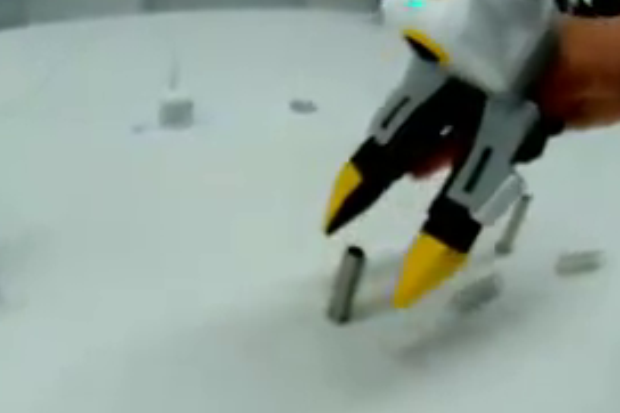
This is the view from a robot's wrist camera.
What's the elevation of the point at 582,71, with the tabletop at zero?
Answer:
~19.3 cm.
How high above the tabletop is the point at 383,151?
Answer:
~10.9 cm.
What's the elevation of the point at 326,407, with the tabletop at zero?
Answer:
~0.0 cm.
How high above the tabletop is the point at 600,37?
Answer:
~21.4 cm.
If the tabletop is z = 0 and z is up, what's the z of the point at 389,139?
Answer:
~11.7 cm.
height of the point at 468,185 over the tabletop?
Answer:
~12.4 cm.
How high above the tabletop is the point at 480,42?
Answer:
~19.6 cm.
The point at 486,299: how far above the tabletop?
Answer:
~0.0 cm.
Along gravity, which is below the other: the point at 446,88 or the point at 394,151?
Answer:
The point at 394,151.
